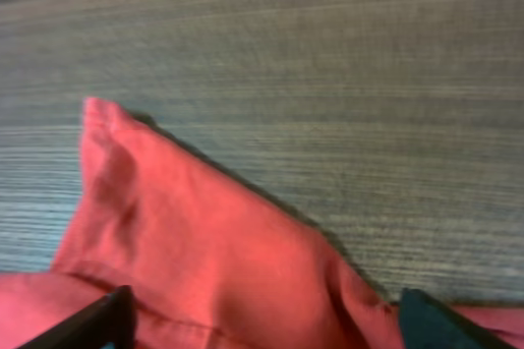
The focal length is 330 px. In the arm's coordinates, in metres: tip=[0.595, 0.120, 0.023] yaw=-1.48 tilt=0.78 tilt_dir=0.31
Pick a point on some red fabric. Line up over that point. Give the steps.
Red fabric: at (255, 299)
Spot straight below the gripper: (289, 301)
Error right in the image ~ -0.012 m
Error up in the image ~ 0.000 m
Image right, in the arm's axes = (cos(yaw), sin(yaw)) = (cos(-1.48), sin(-1.48)) = (0.091, -0.996)
Image up, in the arm's axes = (-sin(yaw), cos(yaw)) = (0.996, 0.091)
Move = error right * image right + error up * image up = -0.012 * (0.091, -0.996) + 0.000 * (0.996, 0.091) = (-0.001, 0.012) m
New position = tip + move = (0.595, 0.120) + (-0.001, 0.012) = (0.594, 0.132) m
Distance to move = sqrt((-0.001)**2 + 0.012**2) = 0.012 m
Already lined up (within 0.02 m)? 0.012 < 0.02, so yes
